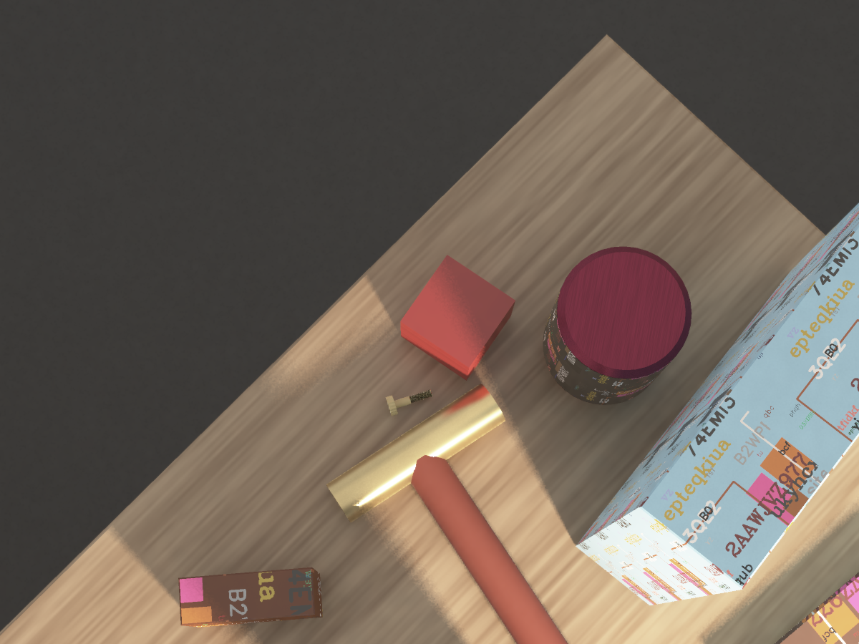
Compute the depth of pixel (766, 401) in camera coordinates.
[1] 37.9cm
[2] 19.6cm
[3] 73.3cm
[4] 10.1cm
[3]

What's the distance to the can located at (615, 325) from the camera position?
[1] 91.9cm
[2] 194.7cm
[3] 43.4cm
[1]

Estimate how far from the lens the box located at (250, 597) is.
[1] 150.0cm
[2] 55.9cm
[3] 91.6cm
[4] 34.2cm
[3]

